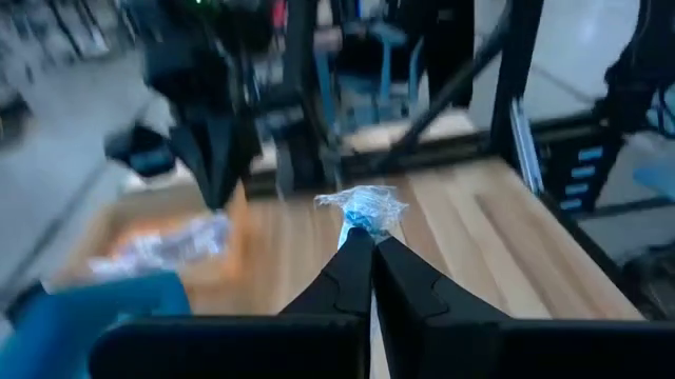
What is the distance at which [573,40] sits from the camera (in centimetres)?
338.9

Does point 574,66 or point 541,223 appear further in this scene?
point 574,66

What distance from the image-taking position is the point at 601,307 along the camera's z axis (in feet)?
1.30

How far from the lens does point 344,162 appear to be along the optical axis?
667 millimetres

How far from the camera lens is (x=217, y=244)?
0.52 metres

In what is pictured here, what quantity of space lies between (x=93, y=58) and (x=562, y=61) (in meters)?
6.25

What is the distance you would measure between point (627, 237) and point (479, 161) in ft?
4.60

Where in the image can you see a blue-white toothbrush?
(363, 206)

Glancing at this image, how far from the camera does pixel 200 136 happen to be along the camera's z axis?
303mm

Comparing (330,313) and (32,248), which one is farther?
(32,248)

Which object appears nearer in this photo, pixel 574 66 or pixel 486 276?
pixel 486 276

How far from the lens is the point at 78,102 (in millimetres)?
3848

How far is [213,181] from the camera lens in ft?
0.92

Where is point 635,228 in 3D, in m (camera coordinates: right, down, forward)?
(1.377, 0.170, 1.571)

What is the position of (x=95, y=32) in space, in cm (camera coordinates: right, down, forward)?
(-355.1, -234.0, 491.5)

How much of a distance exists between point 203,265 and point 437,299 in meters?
0.47

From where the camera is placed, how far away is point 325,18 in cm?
174.0

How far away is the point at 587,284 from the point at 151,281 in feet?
1.82
